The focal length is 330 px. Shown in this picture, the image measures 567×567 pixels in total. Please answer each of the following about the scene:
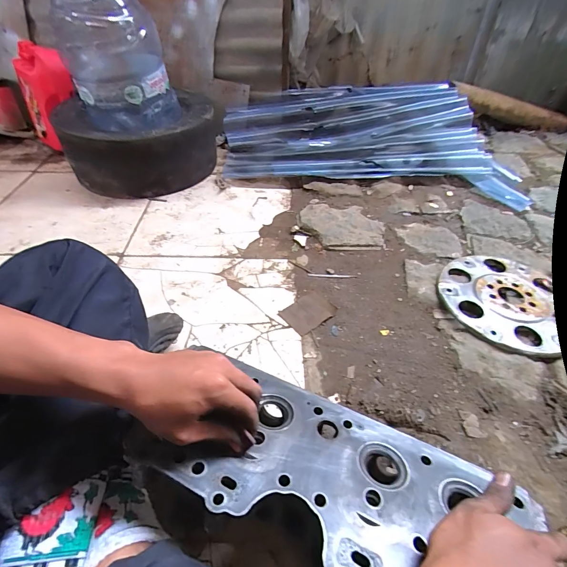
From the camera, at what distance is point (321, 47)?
3.688 ft

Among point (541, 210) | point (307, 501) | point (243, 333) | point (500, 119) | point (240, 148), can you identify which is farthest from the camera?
point (500, 119)

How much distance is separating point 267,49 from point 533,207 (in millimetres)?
934

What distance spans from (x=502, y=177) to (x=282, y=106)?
73.3 cm

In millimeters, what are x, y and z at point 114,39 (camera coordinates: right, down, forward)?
(-398, -576, 785)

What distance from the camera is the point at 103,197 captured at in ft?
3.143

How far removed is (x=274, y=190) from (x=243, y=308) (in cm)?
48.1

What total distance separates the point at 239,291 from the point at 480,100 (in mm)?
1087

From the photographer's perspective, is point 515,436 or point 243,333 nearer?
point 515,436

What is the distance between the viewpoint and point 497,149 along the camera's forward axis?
1127mm

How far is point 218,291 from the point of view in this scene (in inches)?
27.57

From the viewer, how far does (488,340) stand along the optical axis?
0.587 meters

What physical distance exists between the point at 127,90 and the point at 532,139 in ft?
4.324

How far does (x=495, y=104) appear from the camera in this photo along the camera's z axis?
1.163 metres

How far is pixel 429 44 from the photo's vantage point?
44.42 inches

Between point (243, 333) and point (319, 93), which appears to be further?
point (319, 93)

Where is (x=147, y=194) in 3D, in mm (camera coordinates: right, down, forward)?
(-389, -255, 955)

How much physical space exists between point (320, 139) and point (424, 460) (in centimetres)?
101.5

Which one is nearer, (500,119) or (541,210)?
(541,210)

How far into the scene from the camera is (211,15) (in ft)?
3.345

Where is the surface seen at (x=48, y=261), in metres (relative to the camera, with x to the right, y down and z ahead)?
(-0.289, -0.027, 0.410)

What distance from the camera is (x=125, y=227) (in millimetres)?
857

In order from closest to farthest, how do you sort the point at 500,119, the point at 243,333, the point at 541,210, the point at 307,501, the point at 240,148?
the point at 307,501, the point at 243,333, the point at 541,210, the point at 240,148, the point at 500,119
